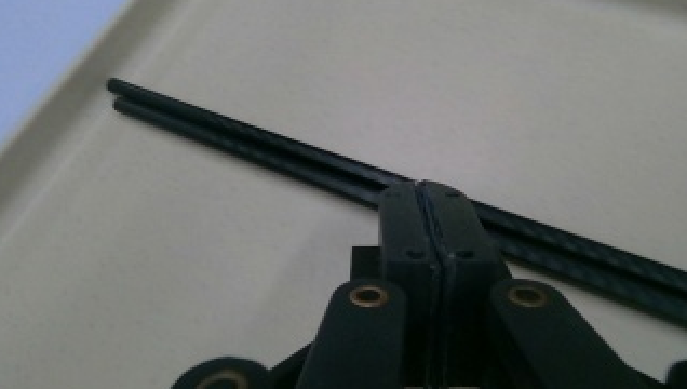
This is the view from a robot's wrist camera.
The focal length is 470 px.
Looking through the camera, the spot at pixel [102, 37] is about 5.6 inches away.
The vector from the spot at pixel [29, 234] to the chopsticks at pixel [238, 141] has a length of 2.4 inches.
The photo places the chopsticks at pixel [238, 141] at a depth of 5.2 inches.
